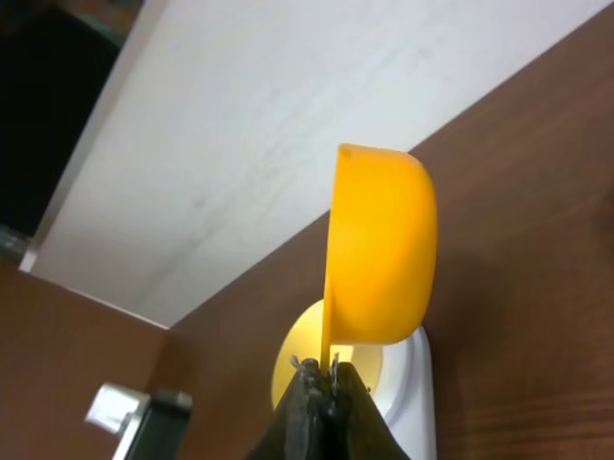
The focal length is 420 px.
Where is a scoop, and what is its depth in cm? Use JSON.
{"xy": [380, 266], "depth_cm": 10.4}
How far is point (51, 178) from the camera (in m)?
1.043
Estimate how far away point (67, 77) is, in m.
1.231
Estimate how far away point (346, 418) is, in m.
0.067
